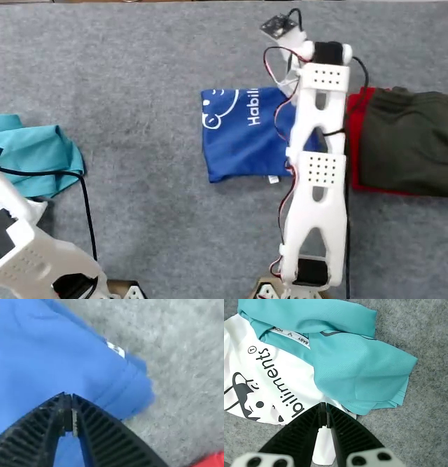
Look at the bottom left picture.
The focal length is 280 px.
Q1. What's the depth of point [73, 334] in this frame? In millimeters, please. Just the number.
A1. 136

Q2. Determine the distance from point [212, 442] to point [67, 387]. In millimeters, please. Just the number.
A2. 116

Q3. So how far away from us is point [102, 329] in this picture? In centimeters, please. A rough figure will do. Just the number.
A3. 16

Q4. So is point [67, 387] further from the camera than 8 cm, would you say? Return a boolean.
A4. true

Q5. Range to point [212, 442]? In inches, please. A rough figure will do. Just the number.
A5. 8

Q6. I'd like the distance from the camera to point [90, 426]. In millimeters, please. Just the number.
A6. 111

